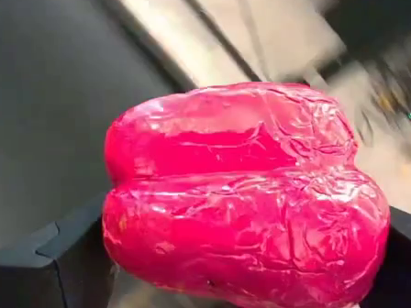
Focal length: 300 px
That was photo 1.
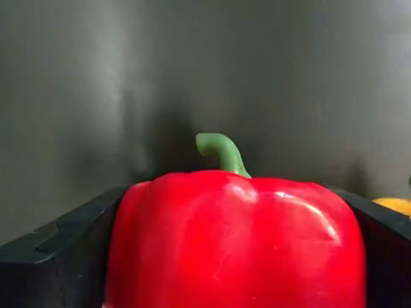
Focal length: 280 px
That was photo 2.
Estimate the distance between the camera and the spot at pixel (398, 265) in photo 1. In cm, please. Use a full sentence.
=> Looking through the camera, the spot at pixel (398, 265) in photo 1 is about 7 cm away.
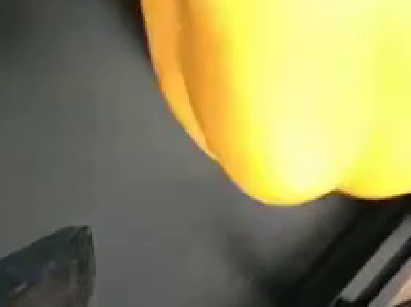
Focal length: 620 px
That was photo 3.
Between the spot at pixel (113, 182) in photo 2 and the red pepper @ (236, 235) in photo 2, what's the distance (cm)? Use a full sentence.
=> The red pepper @ (236, 235) in photo 2 lies at a distance from the spot at pixel (113, 182) in photo 2 of about 10 cm.
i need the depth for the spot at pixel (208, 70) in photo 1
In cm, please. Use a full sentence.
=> The z-distance from the camera to the spot at pixel (208, 70) in photo 1 is 161 cm.
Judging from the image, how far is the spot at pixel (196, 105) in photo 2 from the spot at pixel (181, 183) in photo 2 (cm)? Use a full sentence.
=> As the crow flies, the spot at pixel (196, 105) in photo 2 to the spot at pixel (181, 183) in photo 2 is 8 cm.
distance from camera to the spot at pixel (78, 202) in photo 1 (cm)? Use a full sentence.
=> The depth at the spot at pixel (78, 202) in photo 1 is 29 cm.
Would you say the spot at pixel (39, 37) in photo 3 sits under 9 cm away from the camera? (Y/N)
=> N
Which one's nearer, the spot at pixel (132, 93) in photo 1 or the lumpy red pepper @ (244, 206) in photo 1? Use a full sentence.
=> Of the spot at pixel (132, 93) in photo 1 and the lumpy red pepper @ (244, 206) in photo 1, the shallower in depth is the lumpy red pepper @ (244, 206) in photo 1.
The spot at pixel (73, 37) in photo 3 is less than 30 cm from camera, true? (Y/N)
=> Y
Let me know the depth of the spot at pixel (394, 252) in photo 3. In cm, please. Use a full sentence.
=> The distance from the camera to the spot at pixel (394, 252) in photo 3 is 20 cm.
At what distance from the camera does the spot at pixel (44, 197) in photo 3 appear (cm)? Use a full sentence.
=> The depth of the spot at pixel (44, 197) in photo 3 is 19 cm.
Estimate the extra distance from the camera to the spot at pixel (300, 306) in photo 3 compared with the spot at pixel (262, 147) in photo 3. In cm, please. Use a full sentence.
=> From the camera, the spot at pixel (300, 306) in photo 3 is more distant than the spot at pixel (262, 147) in photo 3 by 10 cm.
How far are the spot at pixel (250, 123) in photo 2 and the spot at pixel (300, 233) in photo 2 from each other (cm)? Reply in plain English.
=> Straight-line distance, the spot at pixel (250, 123) in photo 2 to the spot at pixel (300, 233) in photo 2: 10 cm.
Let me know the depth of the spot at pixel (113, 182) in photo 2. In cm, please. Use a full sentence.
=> As far as I can tell, the spot at pixel (113, 182) in photo 2 is 15 cm from the camera.
